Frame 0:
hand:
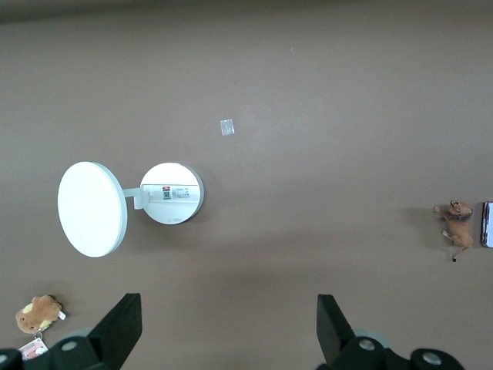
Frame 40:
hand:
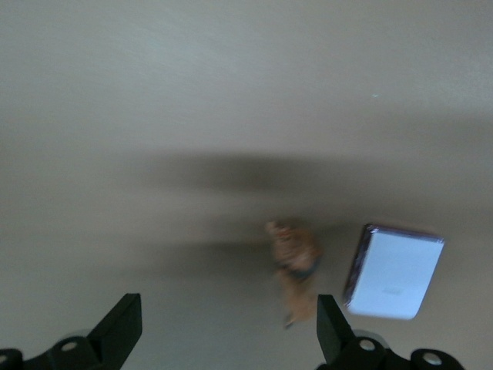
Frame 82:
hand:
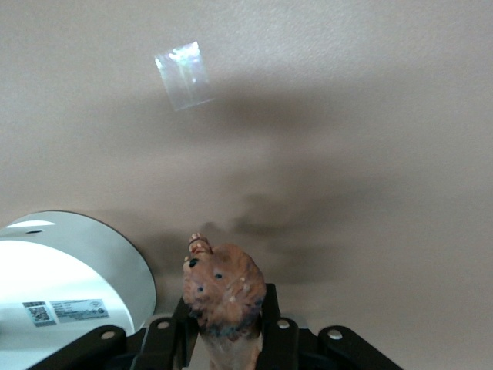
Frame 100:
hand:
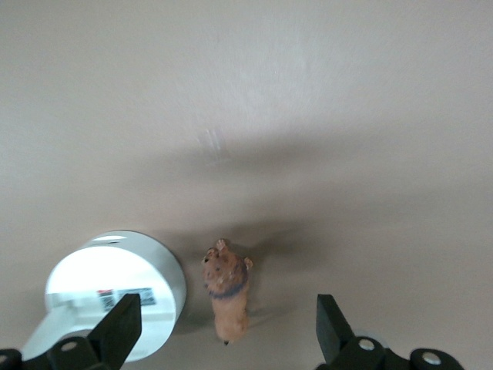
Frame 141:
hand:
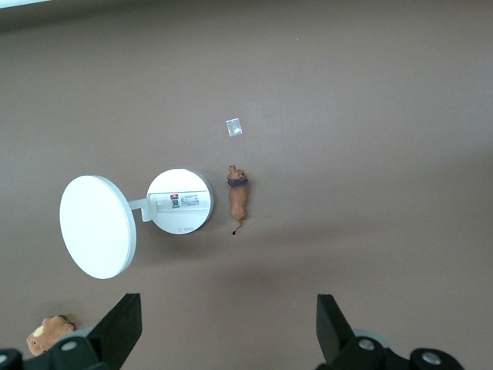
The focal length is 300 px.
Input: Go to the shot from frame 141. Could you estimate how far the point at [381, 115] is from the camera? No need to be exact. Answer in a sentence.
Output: The range from the camera to the point at [381, 115] is 529 mm.
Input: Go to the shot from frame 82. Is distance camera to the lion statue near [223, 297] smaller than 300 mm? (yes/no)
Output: Yes
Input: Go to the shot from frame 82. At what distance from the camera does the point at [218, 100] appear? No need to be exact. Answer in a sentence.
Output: The point at [218, 100] is at a depth of 159 mm.
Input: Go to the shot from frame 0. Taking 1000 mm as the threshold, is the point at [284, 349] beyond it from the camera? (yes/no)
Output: No
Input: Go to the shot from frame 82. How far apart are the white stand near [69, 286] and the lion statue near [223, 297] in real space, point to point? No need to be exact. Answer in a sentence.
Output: The white stand near [69, 286] and the lion statue near [223, 297] are 105 mm apart.
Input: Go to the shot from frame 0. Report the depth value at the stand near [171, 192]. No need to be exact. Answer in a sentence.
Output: The picture puts the stand near [171, 192] at a depth of 568 mm.
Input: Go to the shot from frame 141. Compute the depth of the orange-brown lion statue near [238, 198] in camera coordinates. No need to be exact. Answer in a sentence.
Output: The distance between the lens and the orange-brown lion statue near [238, 198] is 501 mm.
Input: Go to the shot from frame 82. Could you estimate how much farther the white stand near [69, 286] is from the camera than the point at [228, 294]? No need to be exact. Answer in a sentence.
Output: Relative to the point at [228, 294], the white stand near [69, 286] is further back by 47 mm.
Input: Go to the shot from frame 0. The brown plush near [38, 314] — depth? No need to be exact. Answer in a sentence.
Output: From where the picture was taken, the brown plush near [38, 314] is about 591 mm away.
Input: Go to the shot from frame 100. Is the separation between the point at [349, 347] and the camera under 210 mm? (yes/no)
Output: Yes
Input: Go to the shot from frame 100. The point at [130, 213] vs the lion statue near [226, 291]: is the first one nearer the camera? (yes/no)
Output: No
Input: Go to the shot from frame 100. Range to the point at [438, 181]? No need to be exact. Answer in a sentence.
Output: Along the camera's viewing axis, the point at [438, 181] is 251 mm out.
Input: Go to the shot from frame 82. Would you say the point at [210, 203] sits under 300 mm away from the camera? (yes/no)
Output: Yes
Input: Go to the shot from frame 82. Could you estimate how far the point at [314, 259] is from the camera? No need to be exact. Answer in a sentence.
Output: The estimated depth of the point at [314, 259] from the camera is 193 mm.
